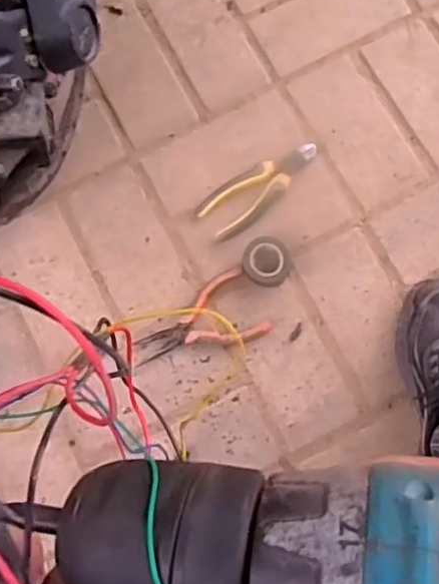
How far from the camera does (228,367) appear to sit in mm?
692

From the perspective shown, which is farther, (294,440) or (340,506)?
(294,440)

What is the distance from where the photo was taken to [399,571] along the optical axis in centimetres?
12.5

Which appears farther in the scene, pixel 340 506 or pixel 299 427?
pixel 299 427

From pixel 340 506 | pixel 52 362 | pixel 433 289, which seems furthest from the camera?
pixel 52 362

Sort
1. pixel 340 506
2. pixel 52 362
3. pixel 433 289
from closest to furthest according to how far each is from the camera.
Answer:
pixel 340 506 < pixel 433 289 < pixel 52 362

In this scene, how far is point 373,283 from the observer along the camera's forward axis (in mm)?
703

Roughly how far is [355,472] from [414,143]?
380mm

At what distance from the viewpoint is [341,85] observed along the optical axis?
760mm

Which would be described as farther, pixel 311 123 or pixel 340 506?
pixel 311 123

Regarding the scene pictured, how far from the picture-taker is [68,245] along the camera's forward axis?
73.4 cm

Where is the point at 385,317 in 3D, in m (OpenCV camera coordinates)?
(0.183, 0.028, 0.693)

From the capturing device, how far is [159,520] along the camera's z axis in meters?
0.144

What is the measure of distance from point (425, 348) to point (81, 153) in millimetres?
446

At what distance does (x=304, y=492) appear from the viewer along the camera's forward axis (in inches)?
5.74

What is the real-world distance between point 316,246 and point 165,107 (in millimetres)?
248

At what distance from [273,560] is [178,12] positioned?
769 millimetres

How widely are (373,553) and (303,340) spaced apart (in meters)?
0.566

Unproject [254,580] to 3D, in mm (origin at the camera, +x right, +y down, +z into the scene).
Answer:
(8, 63, 137)

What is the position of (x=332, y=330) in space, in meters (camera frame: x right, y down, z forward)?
(0.124, 0.042, 0.692)

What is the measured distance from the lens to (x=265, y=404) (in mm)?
682

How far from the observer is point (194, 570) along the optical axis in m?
0.141

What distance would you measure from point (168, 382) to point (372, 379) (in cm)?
22.1
